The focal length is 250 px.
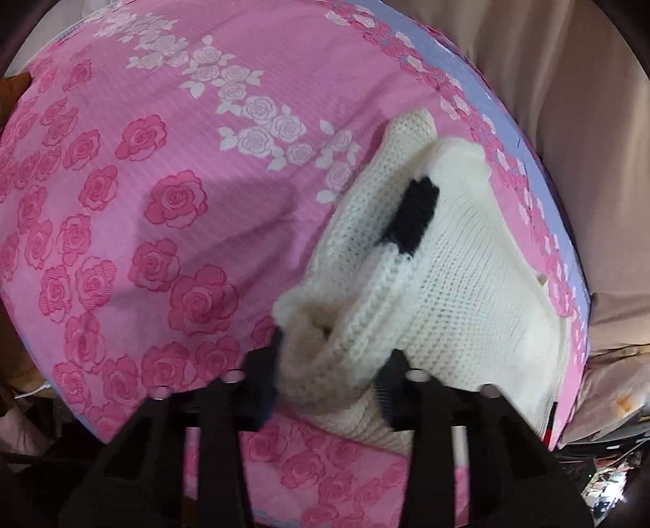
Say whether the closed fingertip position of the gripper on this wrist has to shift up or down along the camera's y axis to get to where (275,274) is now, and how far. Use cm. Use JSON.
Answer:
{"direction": "up", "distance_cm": 3.0}

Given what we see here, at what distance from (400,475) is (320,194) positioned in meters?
0.23

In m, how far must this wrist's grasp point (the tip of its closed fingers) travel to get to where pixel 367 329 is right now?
0.04

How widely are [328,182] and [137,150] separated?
0.424 feet

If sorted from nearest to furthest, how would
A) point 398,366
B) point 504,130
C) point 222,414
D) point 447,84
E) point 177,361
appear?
point 222,414
point 398,366
point 177,361
point 447,84
point 504,130

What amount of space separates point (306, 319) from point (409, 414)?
0.07 meters

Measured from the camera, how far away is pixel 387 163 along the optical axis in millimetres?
155

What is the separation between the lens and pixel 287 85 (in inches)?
6.25

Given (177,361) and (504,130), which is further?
(504,130)

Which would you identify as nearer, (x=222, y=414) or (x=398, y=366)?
(x=222, y=414)

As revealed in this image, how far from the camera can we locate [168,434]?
51mm

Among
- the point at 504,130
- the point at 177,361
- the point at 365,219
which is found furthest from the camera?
the point at 504,130

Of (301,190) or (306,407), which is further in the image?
(301,190)

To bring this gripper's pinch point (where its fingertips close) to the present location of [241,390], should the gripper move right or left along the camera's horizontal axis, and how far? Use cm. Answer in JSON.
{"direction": "left", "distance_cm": 2.8}

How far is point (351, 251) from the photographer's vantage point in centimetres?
13.9

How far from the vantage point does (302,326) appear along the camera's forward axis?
117mm

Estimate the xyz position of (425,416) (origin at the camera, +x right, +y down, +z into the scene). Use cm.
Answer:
(2.8, 4.3, 5.8)

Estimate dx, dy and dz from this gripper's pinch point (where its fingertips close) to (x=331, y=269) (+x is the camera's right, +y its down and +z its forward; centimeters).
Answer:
(0.4, -3.2, 0.5)

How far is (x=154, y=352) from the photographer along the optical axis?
106 millimetres

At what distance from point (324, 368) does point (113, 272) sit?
123 mm

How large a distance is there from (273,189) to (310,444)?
16.4cm

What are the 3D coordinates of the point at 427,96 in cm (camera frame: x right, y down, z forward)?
(12.4, -20.2, 23.4)

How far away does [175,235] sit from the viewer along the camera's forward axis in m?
0.12

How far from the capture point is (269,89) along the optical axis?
0.501ft

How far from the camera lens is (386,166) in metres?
0.15

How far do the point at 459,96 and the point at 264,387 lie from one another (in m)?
0.42

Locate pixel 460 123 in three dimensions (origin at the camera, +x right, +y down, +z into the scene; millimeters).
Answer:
(176, -184, 254)
